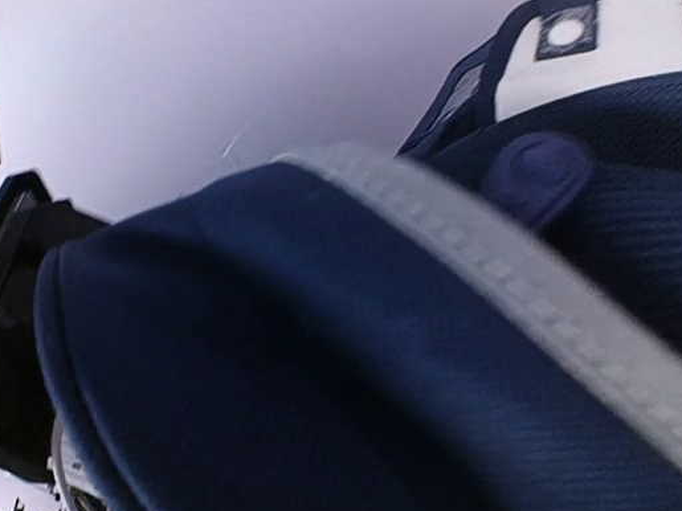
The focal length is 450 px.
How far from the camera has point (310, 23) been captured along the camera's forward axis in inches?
18.07

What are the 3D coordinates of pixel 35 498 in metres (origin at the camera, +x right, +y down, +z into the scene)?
(-2.505, 1.954, 2.690)

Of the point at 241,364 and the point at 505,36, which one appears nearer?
the point at 241,364

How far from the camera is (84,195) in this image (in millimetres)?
474

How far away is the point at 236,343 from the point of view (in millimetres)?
75

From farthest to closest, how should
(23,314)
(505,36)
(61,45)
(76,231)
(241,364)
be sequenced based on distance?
1. (61,45)
2. (505,36)
3. (76,231)
4. (23,314)
5. (241,364)

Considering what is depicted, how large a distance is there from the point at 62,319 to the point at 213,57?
1.486ft

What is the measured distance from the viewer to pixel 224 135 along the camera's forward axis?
48.8 cm

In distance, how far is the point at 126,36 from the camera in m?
0.416

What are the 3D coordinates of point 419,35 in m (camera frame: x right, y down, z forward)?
(0.091, -0.265, 0.489)

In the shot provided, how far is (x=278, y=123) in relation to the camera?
498 mm

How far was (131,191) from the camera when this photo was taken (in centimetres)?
48.6

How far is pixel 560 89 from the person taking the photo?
0.417 feet

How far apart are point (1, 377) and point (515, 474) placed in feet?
0.420

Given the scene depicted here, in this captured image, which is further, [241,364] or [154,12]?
[154,12]

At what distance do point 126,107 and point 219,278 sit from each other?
458 mm

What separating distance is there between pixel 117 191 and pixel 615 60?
509mm

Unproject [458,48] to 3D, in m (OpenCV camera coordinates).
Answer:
(0.144, -0.258, 0.504)

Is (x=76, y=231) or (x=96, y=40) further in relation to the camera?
(x=96, y=40)

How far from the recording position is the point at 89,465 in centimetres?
5.9

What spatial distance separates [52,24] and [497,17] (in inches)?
21.20

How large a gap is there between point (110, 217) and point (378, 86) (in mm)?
356

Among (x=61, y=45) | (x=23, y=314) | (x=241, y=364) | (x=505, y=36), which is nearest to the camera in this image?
(x=241, y=364)
